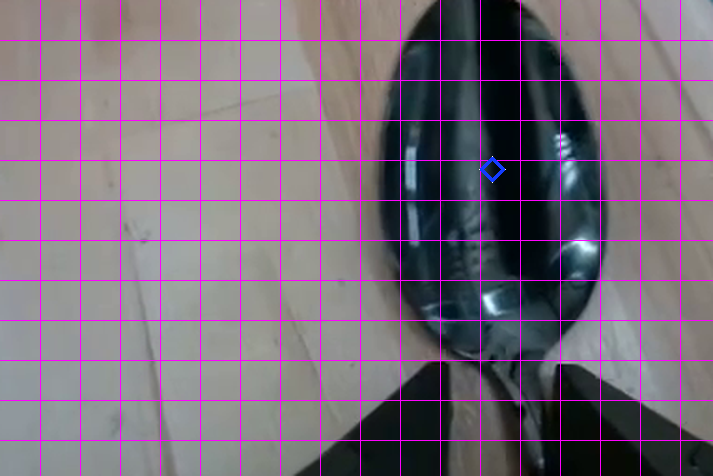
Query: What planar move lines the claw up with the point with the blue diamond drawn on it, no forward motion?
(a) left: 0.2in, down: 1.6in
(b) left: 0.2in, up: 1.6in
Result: (b) left: 0.2in, up: 1.6in
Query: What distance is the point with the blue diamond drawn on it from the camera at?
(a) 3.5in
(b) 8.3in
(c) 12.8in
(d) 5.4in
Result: (a) 3.5in
